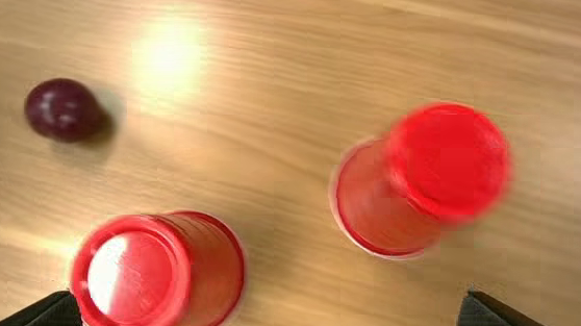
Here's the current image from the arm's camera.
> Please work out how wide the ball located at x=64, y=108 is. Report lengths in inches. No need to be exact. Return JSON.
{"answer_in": 2}
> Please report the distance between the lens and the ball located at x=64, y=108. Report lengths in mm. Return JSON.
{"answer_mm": 301}
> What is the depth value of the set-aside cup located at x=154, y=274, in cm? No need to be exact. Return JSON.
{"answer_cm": 20}
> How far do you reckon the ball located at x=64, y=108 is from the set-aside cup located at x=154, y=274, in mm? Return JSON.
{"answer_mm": 171}
